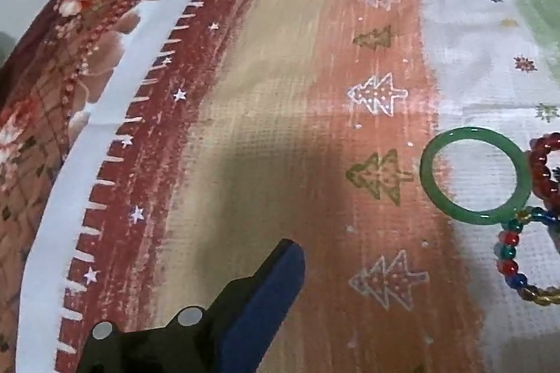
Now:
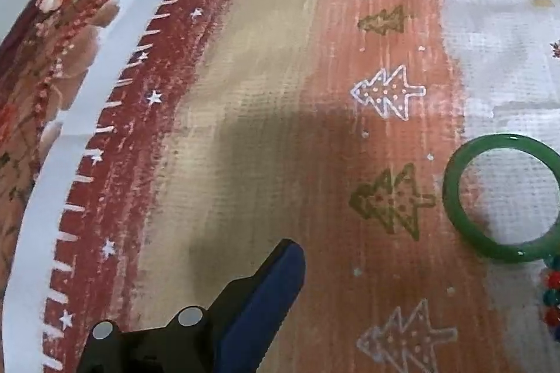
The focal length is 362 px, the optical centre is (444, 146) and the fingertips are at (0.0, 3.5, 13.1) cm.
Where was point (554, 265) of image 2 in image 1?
[509, 228]
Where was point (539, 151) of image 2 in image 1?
[500, 142]
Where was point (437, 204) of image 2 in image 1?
[415, 180]
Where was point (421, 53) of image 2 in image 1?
[404, 64]
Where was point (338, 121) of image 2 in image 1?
[337, 115]
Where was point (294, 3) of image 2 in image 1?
[300, 21]
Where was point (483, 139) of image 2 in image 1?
[453, 132]
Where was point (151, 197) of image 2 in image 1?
[179, 173]
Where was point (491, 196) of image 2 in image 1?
[459, 174]
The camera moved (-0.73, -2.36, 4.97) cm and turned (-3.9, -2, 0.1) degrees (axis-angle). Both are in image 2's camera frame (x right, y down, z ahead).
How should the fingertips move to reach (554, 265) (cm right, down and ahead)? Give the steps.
In image 1: (509, 228)
Lens distortion: too large to triangulate
Estimated depth ≈ 16.8 cm
Right of the camera ≈ 5.5 cm
Down from the camera ≈ 6.0 cm
Offset = (right, down, depth) - fingertips = (5.5, 6.0, 16.8) - (0.0, 3.5, 13.1) = (5.5, 2.5, 3.7) cm
Would closing now pinch that exact spot? no
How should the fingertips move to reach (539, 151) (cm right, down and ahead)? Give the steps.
In image 1: (500, 142)
Lens distortion: small
With the camera's turn undone = (500, 142) rotated by (3.9, 2, -0.1) degrees = (513, 117)
Disparity in y = 117 - 151 = -34 px
Pixels from centre = 117 - 146 = -29 px
Depth = (focal length · move down - pixels from centre · move ahead) / disparity = (362 · (-2.36) - (-29) · 4.97) / (-34) = (-854.32 - (-144.13)) / (-34) = -710.19 / (-34) = 20.9 cm
Right of the camera = (x - centre x) · depth / focal length = (539 - 444) · 20.9 / 362 = 5.5 cm
Down from the camera = (y - centre y) · depth / focal length = (151 - 146) · 20.9 / 362 = 0.3 cm
Offset = (right, down, depth) - fingertips = (5.5, 0.3, 20.9) - (0.0, 3.5, 13.1) = (5.5, -3.2, 7.8) cm
Would closing now pinch that exact spot? no
